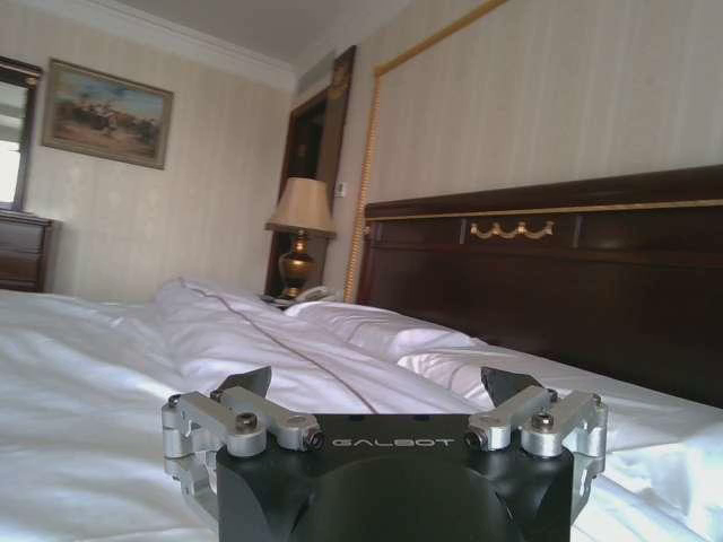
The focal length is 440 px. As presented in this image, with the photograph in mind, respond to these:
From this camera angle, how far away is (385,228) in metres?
2.173

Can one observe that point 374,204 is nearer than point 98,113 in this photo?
Yes

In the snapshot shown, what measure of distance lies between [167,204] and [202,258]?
497mm

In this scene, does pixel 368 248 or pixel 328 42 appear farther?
pixel 328 42

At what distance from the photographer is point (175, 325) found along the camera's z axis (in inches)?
40.59

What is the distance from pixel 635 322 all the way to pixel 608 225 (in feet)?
0.887

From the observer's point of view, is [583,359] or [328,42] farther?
[328,42]

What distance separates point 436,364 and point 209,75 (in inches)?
132.68

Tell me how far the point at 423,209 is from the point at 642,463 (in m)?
1.382

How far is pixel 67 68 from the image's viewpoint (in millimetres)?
3081

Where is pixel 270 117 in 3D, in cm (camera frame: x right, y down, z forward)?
(-73.6, -136.0, 380.3)

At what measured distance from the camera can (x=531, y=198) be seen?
1.408 m

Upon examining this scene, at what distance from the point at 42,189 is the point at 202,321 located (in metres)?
2.927

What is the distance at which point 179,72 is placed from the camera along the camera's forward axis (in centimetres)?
343.2

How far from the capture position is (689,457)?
625mm

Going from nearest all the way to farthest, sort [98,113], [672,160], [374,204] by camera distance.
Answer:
[672,160] < [374,204] < [98,113]

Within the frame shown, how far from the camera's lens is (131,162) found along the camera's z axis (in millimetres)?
3325

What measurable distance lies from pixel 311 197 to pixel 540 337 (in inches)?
63.41

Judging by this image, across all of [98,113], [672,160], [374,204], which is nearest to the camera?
[672,160]

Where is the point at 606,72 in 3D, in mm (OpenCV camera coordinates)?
(736, -598, 1291)

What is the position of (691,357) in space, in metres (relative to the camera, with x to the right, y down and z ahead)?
(0.759, 0.185, 0.992)

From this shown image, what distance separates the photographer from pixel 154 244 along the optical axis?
3.462 metres

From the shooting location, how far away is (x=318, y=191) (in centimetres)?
260.3
